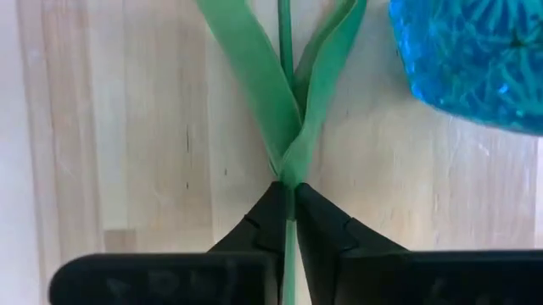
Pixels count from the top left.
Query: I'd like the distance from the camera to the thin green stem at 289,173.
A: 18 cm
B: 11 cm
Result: B
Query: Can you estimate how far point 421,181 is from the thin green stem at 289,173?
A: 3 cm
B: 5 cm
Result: B
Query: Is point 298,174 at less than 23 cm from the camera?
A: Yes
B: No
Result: A
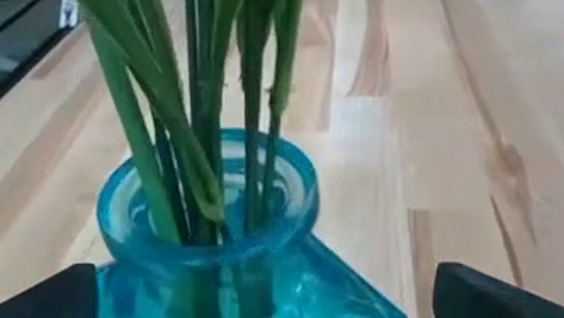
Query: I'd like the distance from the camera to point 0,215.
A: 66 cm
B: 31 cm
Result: B
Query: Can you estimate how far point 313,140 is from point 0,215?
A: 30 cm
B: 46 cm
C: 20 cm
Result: C
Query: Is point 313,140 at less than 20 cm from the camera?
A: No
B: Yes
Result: A
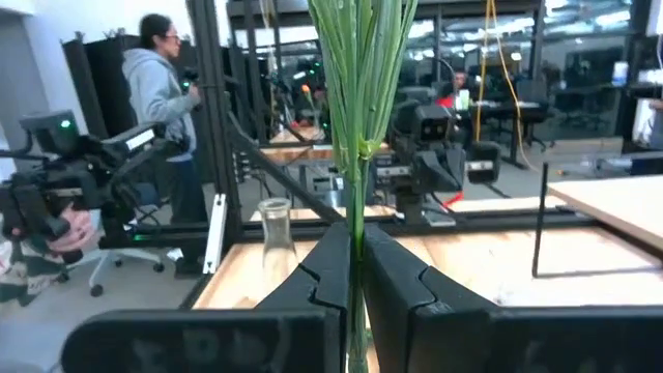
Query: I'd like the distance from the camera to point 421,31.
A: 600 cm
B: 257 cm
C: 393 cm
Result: C
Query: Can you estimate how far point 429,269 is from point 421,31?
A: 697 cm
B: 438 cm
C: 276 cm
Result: B
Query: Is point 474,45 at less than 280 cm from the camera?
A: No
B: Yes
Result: A
